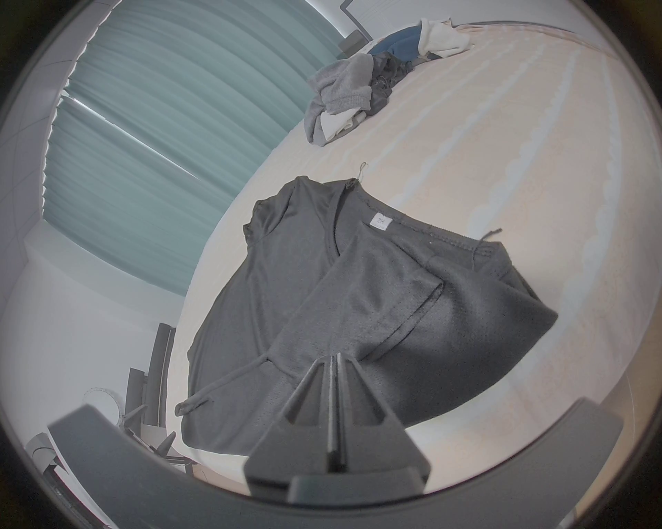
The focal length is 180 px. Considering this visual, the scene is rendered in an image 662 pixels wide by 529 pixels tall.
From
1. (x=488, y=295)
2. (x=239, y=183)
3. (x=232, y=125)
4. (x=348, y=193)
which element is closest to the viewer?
(x=488, y=295)

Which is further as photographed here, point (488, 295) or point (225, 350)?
point (225, 350)

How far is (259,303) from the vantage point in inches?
9.40

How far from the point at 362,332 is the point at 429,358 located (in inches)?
1.81

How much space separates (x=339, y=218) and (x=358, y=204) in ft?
0.087

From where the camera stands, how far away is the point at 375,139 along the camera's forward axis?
9.11 inches

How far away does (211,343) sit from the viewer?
311 mm

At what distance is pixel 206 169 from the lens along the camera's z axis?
4.073 feet

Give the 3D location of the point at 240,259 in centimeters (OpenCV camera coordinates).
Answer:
(-20.7, -1.3, 38.7)

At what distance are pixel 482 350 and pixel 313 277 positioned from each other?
0.511 ft

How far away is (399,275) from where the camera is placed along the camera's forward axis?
0.118 meters

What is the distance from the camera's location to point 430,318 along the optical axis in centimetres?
9.7

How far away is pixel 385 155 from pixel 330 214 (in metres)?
0.106

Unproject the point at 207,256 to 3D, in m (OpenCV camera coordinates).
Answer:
(-0.706, -0.049, 0.901)

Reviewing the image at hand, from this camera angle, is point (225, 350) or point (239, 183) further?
point (239, 183)

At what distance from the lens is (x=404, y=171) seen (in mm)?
168

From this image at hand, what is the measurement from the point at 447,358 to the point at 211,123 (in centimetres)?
179.3

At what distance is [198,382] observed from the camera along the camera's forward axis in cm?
29.7

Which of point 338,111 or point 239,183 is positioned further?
point 239,183

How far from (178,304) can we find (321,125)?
8.976ft

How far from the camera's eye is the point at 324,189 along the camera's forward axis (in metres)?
0.227

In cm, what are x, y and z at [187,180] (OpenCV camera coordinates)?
(-127.2, -75.2, 123.5)

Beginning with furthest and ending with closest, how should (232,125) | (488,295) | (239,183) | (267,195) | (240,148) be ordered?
(239,183) > (240,148) > (232,125) > (267,195) > (488,295)
